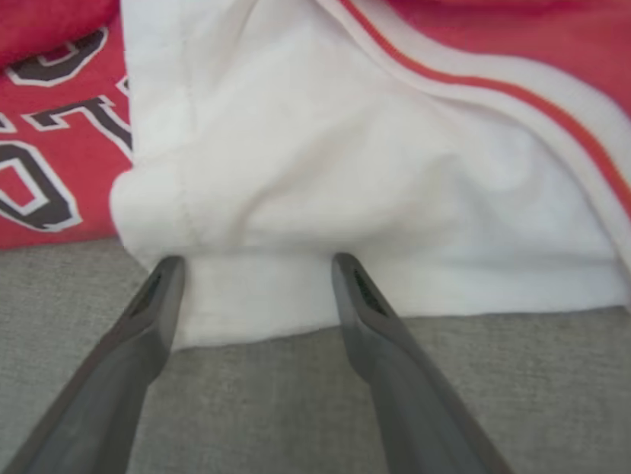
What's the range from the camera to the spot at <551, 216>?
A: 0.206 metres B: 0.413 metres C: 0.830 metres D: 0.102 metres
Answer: D: 0.102 metres
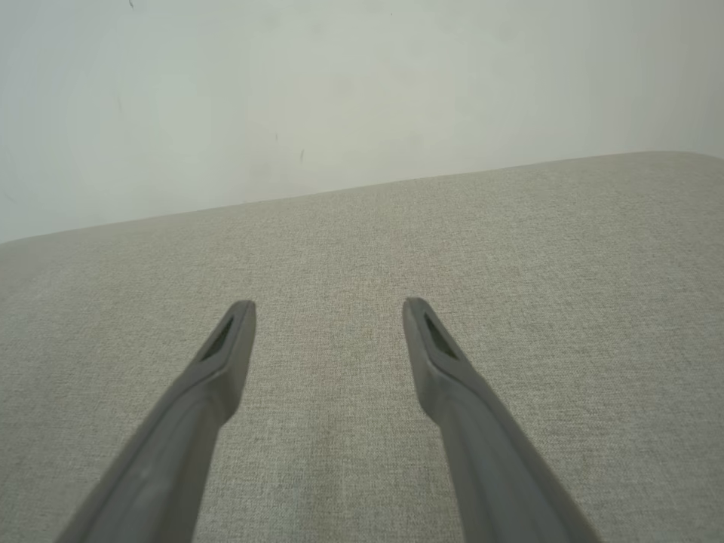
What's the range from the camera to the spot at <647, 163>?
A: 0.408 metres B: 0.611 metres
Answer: A: 0.408 metres
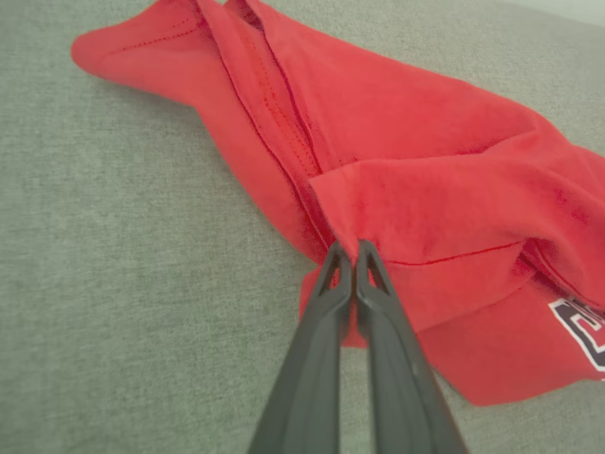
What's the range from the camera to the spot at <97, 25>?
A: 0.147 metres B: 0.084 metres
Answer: A: 0.147 metres
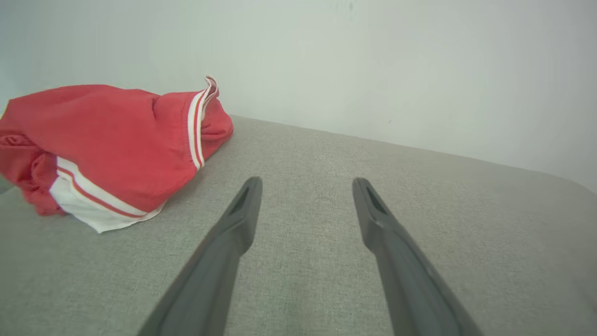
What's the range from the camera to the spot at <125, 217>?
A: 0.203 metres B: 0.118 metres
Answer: A: 0.203 metres
